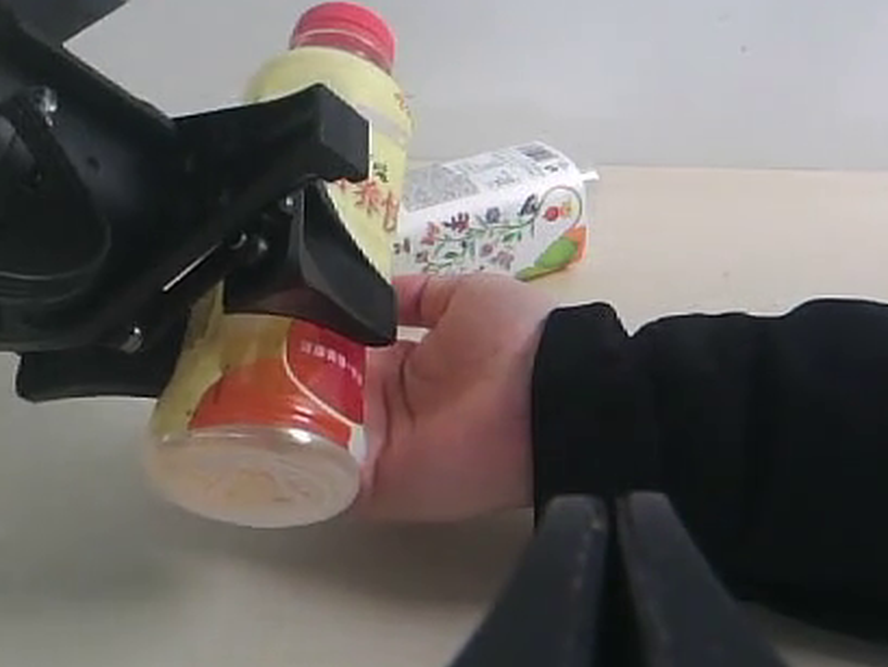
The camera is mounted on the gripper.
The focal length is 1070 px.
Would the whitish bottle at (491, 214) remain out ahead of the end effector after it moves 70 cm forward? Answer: No.
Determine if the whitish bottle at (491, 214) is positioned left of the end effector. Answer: Yes.
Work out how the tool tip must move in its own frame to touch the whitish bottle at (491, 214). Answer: Left: 4.7 cm, down: 7.7 cm, forward: 38.7 cm.
